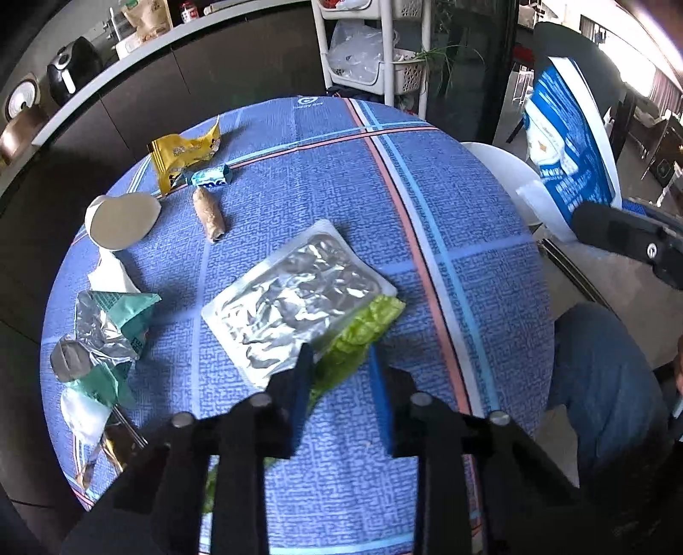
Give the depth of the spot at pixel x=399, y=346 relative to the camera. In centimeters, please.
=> 13.5 cm
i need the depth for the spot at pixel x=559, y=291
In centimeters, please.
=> 70.7 cm
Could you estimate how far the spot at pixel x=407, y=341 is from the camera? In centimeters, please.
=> 13.5 cm
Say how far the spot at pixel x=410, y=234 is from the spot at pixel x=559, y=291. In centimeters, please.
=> 91.4 cm
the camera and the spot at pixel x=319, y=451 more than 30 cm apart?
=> No
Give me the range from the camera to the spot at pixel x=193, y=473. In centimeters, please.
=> 4.6 cm
